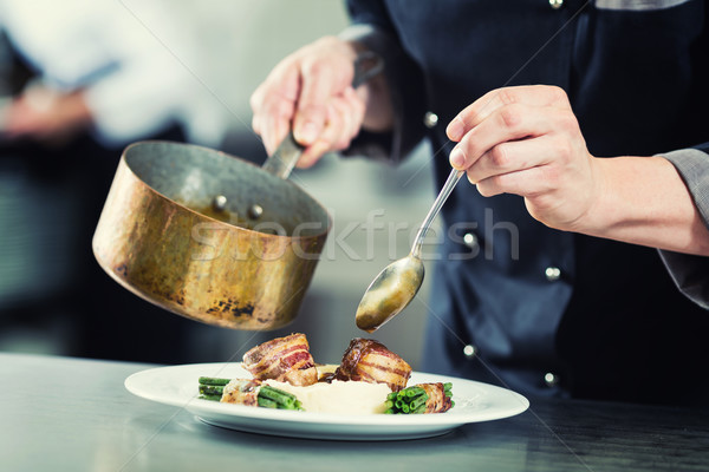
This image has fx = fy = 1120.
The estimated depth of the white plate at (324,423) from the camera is 69.7 cm.
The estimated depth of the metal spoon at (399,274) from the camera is 89.5 cm.
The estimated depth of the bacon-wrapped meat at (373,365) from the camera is 82.3 cm.
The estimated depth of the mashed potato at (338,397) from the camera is 75.9 cm.
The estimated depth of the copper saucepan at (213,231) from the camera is 82.7 cm.
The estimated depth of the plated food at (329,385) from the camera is 77.3 cm.
